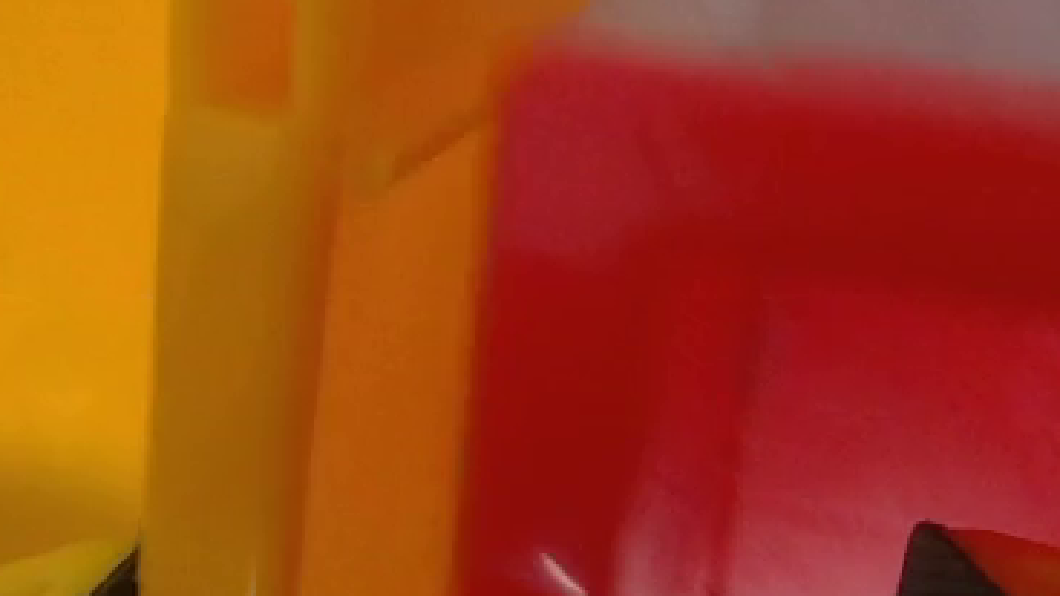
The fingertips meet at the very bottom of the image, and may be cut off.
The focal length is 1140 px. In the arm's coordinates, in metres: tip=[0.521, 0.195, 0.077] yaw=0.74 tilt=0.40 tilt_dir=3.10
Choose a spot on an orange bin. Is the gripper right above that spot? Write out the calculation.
Orange bin: at (260, 335)
Spot straight below the gripper: (652, 377)
Error right in the image ≈ -0.011 m
Error up in the image ≈ 0.028 m
Image right, in the arm's axes = (cos(yaw), sin(yaw)) = (cos(0.74), sin(0.74)) = (0.738, 0.674)
Image up, in the arm's axes = (-sin(yaw), cos(yaw)) = (-0.674, 0.738)
Move = error right × image right + error up × image up = -0.011 × (0.738, 0.674) + 0.028 × (-0.674, 0.738) = (-0.027, 0.013) m
Target = tip + move = (0.521, 0.195) + (-0.027, 0.013) = (0.494, 0.208) m
Length of the move = √((-0.027)² + 0.013²) = 0.030 m
Lined up (within 0.02 m)? 0.030 ≥ 0.02, so no
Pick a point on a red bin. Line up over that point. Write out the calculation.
Red bin: at (851, 364)
Spot straight below the gripper: (652, 377)
Error right in the image ≈ 0.024 m
Error up in the image ≈ 0.004 m
Image right, in the arm's axes = (cos(yaw), sin(yaw)) = (cos(0.74), sin(0.74)) = (0.738, 0.674)
Image up, in the arm's axes = (-sin(yaw), cos(yaw)) = (-0.674, 0.738)
Move = error right × image right + error up × image up = 0.024 × (0.738, 0.674) + 0.004 × (-0.674, 0.738) = (0.015, 0.019) m
Target = tip + move = (0.521, 0.195) + (0.015, 0.019) = (0.536, 0.214) m
Length of the move = √(0.015² + 0.019²) = 0.024 m
Already lined up (within 0.02 m)? 0.024 ≥ 0.02, so no
